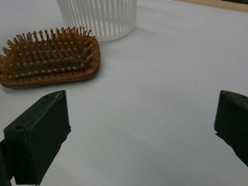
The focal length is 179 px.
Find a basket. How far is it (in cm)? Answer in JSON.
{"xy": [97, 11], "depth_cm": 24.7}
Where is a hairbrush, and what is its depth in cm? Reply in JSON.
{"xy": [48, 58], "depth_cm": 22.9}
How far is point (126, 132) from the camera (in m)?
0.171
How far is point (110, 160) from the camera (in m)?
0.153
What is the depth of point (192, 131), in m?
0.166
